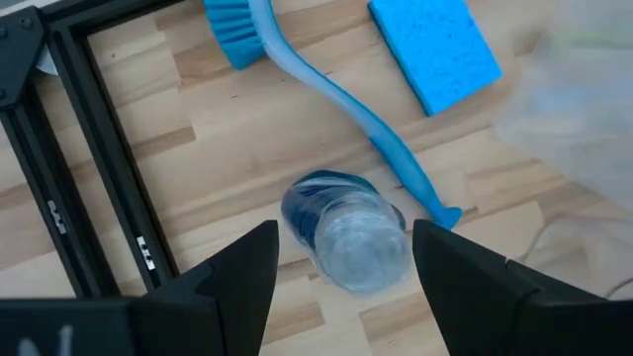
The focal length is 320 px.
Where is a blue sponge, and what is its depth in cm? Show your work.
Position in the image: (440, 50)
Opposite edges: (397, 60), (473, 20)
Size in the image = √((473 − 397)² + (60 − 20)²) = 86 px
Real size ≈ 6.5 cm
Depth = focal length × real size ÷ size in the image = 320 × 6.5 ÷ 86 = 24.2 cm
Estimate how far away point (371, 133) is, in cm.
24.5
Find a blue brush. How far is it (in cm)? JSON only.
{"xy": [249, 36], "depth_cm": 23.5}
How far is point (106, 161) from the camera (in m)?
0.247
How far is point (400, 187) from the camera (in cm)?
26.8
